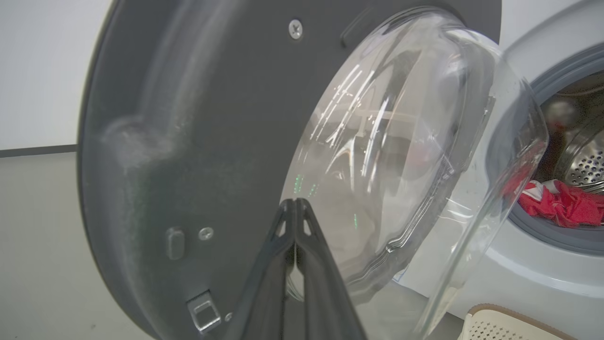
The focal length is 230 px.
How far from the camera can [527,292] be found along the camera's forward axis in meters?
0.416

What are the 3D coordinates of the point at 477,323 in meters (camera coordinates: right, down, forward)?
(0.378, 0.339, 0.468)

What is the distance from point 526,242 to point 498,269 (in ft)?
0.248

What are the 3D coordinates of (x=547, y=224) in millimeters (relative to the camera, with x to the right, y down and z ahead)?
(460, 111, 404)

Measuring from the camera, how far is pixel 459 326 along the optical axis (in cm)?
47.5

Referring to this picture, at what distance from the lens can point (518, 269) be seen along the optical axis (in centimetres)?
42.0

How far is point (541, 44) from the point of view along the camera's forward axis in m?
0.300

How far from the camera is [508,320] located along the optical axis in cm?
43.9

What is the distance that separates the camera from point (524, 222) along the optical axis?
40.8 centimetres

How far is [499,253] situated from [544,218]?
10.5 cm

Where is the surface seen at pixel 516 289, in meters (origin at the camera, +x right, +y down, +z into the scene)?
(0.422, 0.243, 0.425)

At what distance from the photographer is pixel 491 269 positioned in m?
0.441

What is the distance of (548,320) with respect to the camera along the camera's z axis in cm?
40.8

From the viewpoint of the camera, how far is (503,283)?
0.437 m
